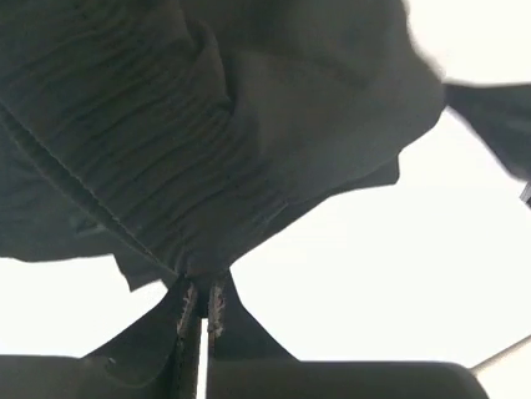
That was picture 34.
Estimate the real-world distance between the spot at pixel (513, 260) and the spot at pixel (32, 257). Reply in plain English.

approx 42 centimetres

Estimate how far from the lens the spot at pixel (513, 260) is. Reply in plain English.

Approximately 47 centimetres.

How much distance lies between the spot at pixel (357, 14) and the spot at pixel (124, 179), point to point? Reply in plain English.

About 17 centimetres.

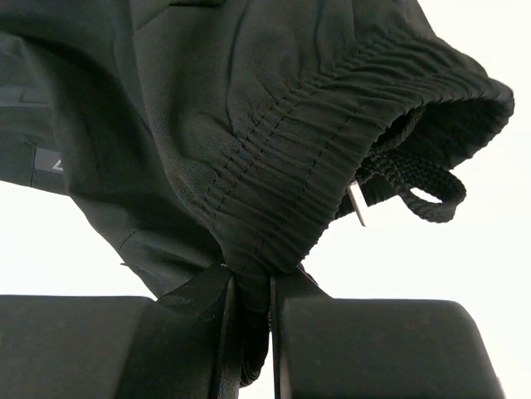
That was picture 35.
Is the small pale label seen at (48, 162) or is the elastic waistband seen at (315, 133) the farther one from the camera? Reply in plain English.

the small pale label

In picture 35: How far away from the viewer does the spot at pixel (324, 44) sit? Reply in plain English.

11 centimetres from the camera.

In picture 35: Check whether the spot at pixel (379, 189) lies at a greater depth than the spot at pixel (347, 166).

yes

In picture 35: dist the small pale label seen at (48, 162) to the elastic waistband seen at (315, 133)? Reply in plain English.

I get 19 centimetres.

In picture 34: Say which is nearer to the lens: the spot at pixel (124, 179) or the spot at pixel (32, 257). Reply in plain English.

Closer: the spot at pixel (124, 179)

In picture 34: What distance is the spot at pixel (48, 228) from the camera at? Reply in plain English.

It's 23 centimetres away.

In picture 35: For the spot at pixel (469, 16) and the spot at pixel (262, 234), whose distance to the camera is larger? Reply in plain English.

the spot at pixel (469, 16)

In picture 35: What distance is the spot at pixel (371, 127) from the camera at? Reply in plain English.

Roughly 10 centimetres.

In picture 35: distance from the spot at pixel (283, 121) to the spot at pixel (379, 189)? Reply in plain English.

My estimate is 8 centimetres.

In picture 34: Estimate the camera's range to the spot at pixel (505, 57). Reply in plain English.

Somewhere near 35 centimetres.

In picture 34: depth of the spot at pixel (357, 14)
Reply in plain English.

I'd estimate 27 centimetres.

